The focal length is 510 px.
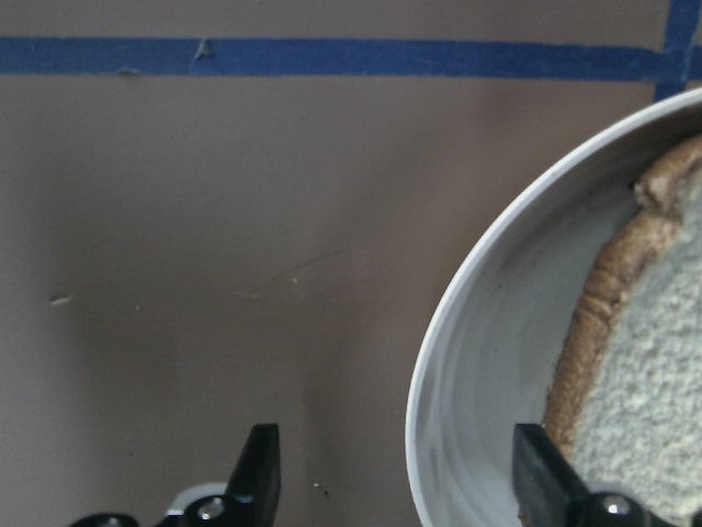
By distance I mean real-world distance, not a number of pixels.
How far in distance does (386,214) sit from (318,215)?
21mm

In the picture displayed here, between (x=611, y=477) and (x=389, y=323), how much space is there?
0.084m

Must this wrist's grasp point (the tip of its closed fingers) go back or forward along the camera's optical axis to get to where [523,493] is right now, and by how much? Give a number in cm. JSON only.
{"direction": "back", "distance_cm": 1.9}

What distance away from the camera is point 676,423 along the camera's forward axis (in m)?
0.154

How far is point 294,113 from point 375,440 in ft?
0.378

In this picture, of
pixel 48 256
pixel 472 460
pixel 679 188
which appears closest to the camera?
pixel 679 188

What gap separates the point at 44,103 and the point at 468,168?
4.86 inches

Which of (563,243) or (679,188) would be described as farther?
(563,243)

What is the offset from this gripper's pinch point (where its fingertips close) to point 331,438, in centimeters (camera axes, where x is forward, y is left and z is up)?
(2.0, 2.0, -0.4)

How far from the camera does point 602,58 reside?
5.77 inches

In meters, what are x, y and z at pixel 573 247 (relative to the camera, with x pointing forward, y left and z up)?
(0.159, -0.068, 0.005)

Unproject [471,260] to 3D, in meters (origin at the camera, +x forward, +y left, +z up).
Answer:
(0.154, -0.035, 0.001)

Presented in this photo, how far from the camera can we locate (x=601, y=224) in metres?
0.156

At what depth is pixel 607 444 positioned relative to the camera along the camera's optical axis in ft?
0.511

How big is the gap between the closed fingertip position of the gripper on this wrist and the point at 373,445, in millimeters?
24

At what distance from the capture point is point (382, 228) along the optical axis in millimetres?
158

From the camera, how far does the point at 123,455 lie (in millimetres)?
178

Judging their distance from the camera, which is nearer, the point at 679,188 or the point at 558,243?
the point at 679,188

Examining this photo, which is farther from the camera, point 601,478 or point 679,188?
point 601,478

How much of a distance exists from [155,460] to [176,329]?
0.170ft

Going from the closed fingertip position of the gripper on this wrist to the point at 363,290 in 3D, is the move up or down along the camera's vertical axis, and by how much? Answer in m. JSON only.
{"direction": "up", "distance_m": 0.049}

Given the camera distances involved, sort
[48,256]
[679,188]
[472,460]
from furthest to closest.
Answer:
[472,460] → [48,256] → [679,188]

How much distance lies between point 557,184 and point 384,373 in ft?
0.269

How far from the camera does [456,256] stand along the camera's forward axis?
0.162 m

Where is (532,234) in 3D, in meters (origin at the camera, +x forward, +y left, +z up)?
(0.154, -0.054, 0.009)

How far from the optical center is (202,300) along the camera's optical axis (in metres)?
0.162

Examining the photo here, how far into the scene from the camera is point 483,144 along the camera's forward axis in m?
0.152
